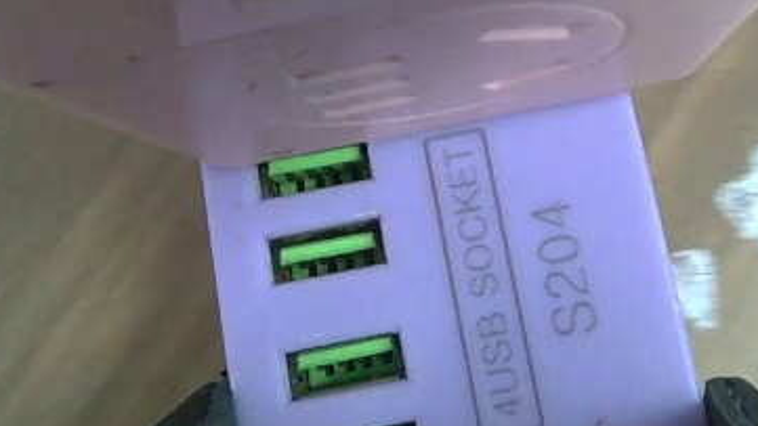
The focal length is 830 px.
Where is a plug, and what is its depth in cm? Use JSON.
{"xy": [469, 412], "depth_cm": 8.4}
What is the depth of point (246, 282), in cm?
8.8
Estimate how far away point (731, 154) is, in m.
0.123
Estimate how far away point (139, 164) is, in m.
0.121
